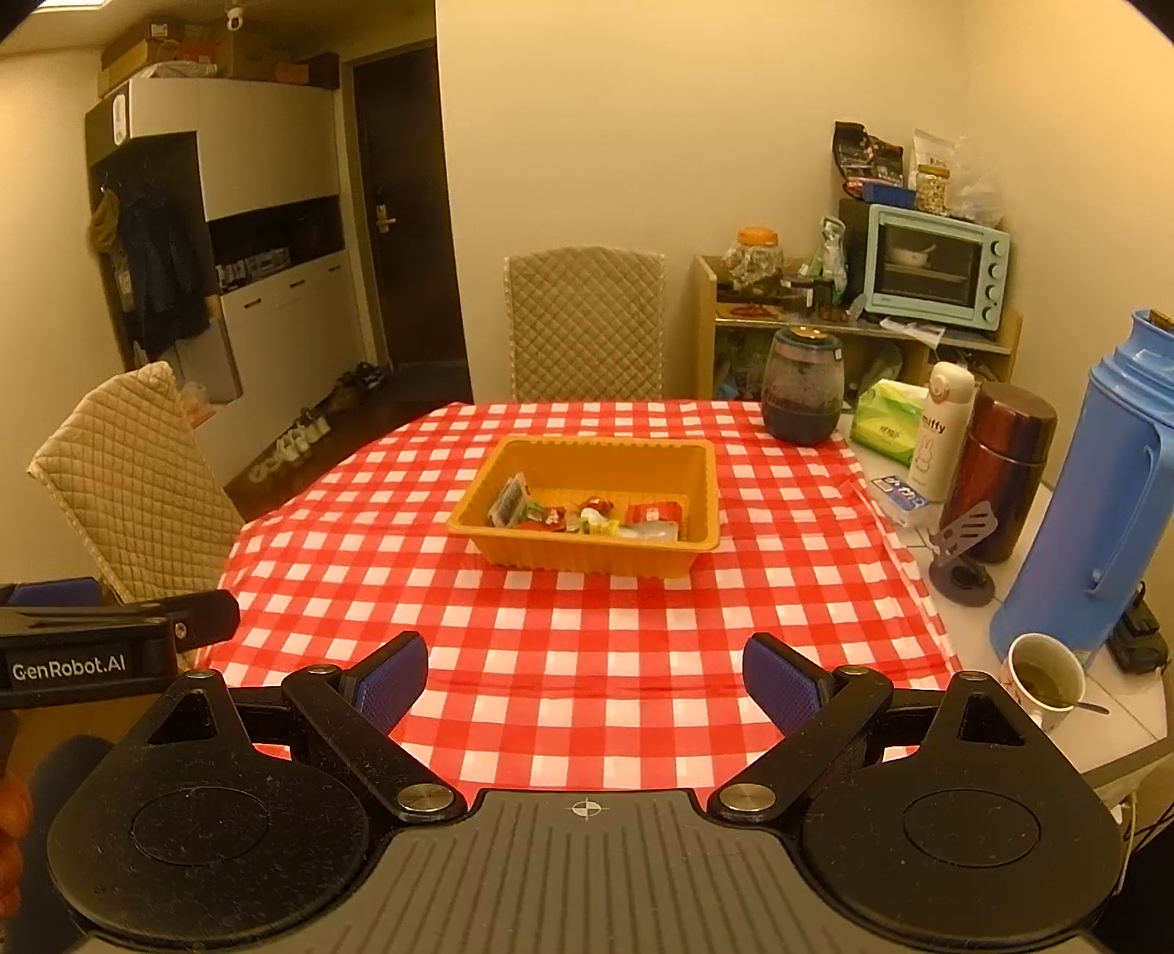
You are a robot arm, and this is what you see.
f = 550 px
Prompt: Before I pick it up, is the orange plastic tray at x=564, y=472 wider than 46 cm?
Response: No

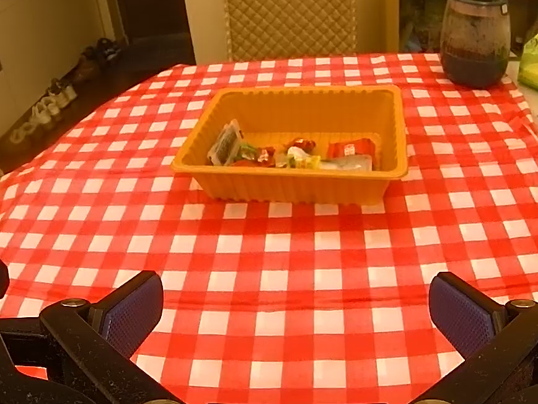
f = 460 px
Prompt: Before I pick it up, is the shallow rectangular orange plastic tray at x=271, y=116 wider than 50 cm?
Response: No

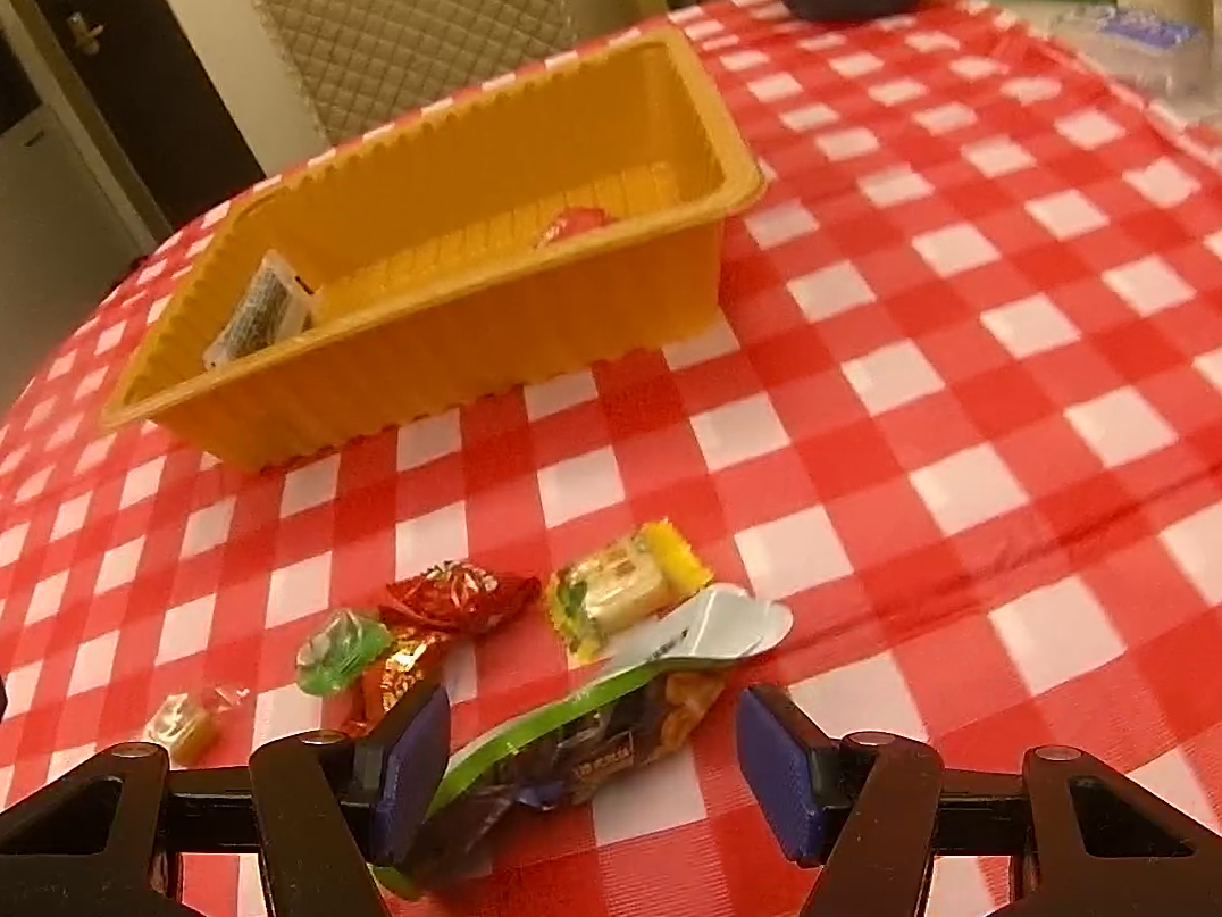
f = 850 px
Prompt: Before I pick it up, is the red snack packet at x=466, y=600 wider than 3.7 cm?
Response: No

